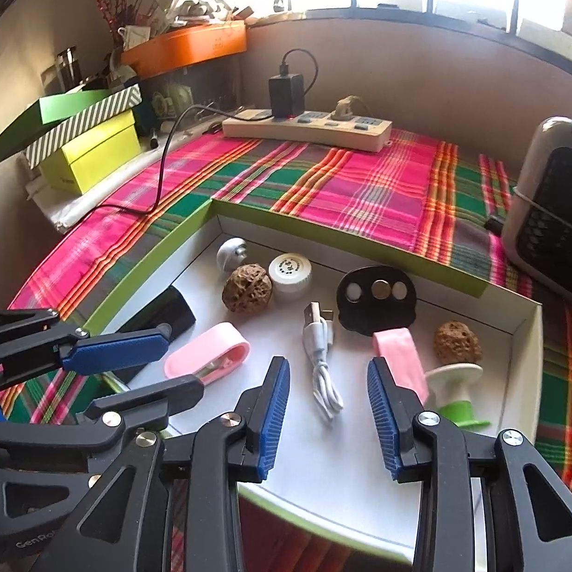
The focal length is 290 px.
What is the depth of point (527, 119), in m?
0.308
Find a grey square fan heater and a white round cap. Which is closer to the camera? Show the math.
Grey square fan heater: at (558, 222), depth ≈ 14.8 cm
White round cap: at (290, 272), depth ≈ 17.2 cm
Depths: 14.8 < 17.2
Closer to the camera: grey square fan heater
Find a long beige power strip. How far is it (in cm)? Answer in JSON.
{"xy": [367, 134], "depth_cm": 31.4}
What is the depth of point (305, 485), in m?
0.114
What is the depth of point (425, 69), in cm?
34.2
